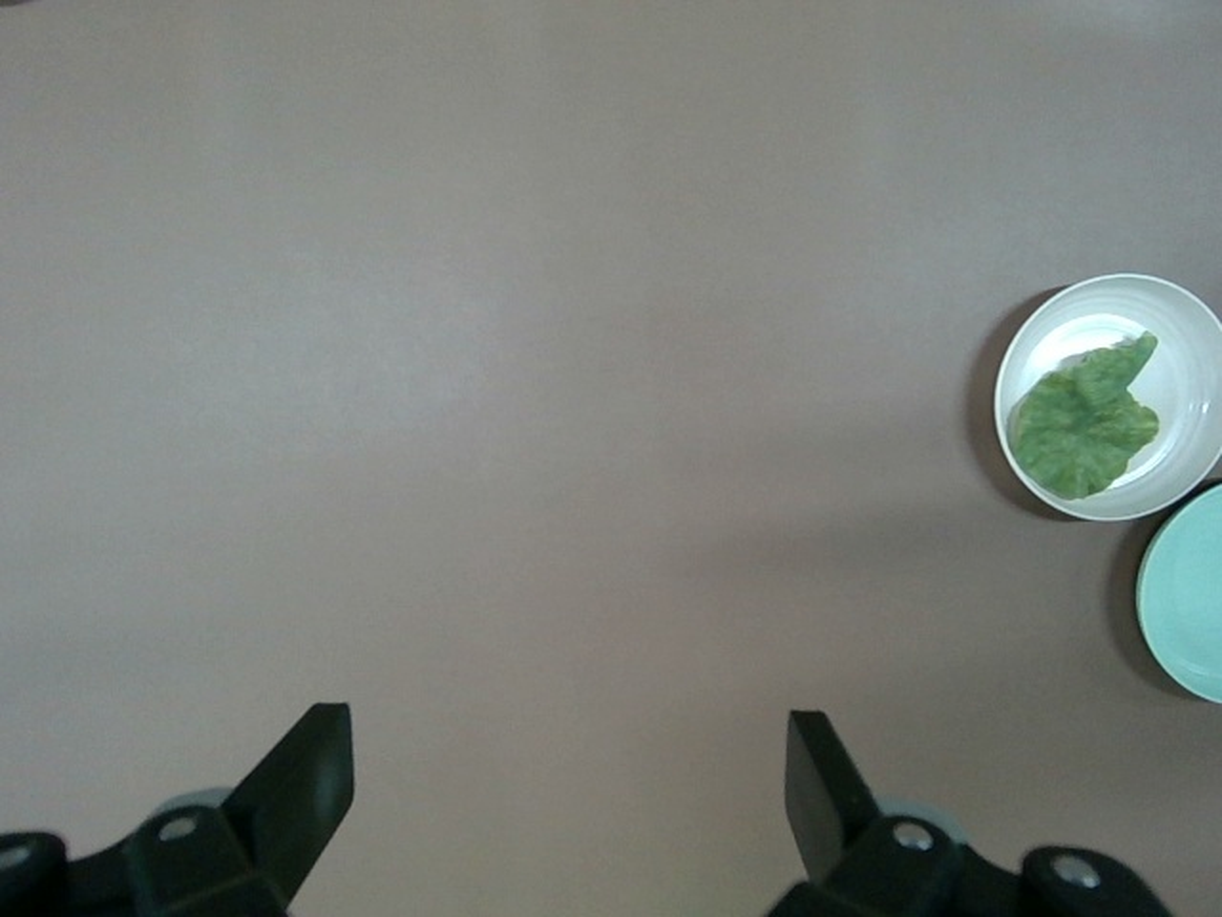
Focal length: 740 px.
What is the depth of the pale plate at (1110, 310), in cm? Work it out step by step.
True span ~ 19.9 cm
Edge pixels: (1108, 276), (1108, 520)
Span in the image = 520 - 276 = 244 px
Distance = focal length * true span / span in the image = 740 * 19.9 / 244 = 60.4 cm
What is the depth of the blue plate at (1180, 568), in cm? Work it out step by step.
True span ~ 14.7 cm
Edge pixels: (1179, 511), (1179, 682)
Span in the image = 682 - 511 = 171 px
Distance = focal length * true span / span in the image = 740 * 14.7 / 171 = 63.6 cm
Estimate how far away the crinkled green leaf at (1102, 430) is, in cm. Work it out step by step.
True span ~ 10.2 cm
Edge pixels: (1069, 367), (1124, 472)
Span in the image = sqrt((1124 - 1069)**2 + (472 - 367)**2) = 119 px
Distance = focal length * true span / span in the image = 740 * 10.2 / 119 = 63.4 cm
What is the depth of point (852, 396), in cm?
61.4
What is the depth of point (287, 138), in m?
0.58
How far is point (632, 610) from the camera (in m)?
0.63
